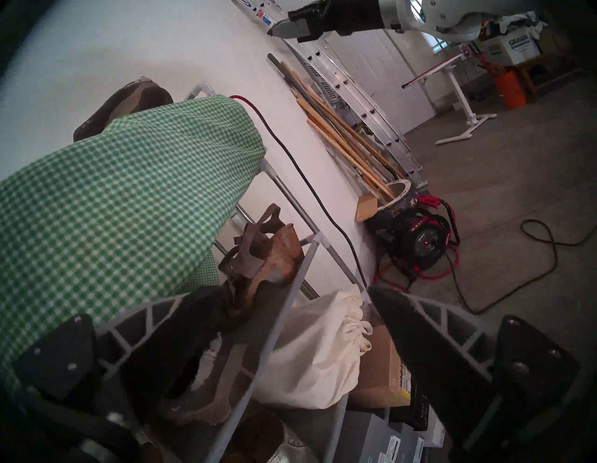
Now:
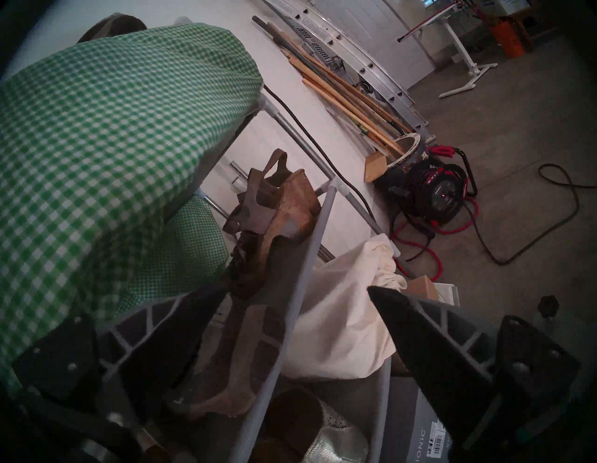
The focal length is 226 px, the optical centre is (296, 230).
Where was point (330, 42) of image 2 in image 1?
[337, 86]
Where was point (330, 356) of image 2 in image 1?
[297, 388]
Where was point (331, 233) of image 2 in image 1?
[317, 270]
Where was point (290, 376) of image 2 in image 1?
[261, 400]
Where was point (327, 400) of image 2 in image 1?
[289, 424]
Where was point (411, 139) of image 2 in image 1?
[402, 185]
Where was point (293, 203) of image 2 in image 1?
[279, 255]
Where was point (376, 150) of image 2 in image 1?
[369, 192]
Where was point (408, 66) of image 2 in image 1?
[410, 110]
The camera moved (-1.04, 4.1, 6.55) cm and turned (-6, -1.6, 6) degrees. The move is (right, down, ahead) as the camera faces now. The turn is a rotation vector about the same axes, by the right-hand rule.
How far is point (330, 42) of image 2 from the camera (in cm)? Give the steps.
In image 1: (337, 86)
Lens distortion: too large to triangulate
Estimated depth ≈ 145.9 cm
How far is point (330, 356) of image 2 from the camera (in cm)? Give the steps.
In image 1: (297, 388)
Lens distortion: too large to triangulate
Estimated depth ≈ 28.0 cm
